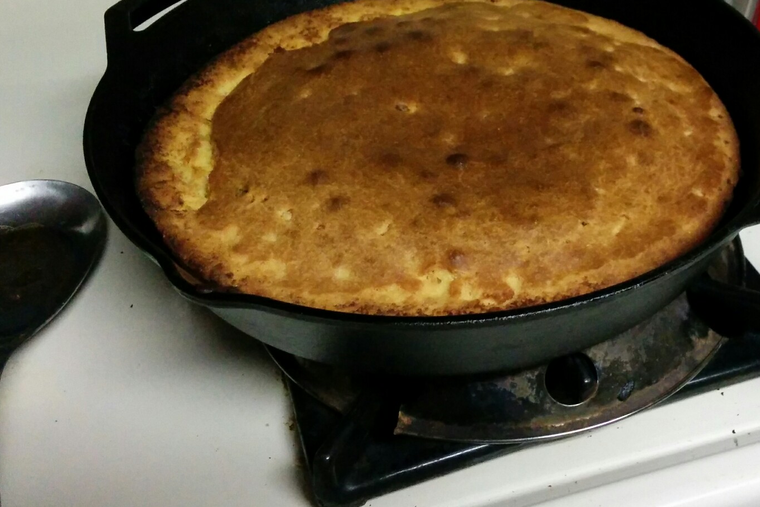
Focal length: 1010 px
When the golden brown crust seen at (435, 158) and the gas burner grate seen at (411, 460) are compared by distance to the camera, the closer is the gas burner grate.
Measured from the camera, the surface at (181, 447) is 0.390 meters away.
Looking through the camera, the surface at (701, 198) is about 0.447 meters away.
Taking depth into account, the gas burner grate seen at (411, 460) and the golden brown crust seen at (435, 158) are 0.133 meters apart.
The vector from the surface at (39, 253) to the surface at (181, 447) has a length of 0.130 meters.
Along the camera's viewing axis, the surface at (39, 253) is 0.457 meters out.
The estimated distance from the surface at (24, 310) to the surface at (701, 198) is 0.296 meters.
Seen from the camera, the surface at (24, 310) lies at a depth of 0.434 meters.
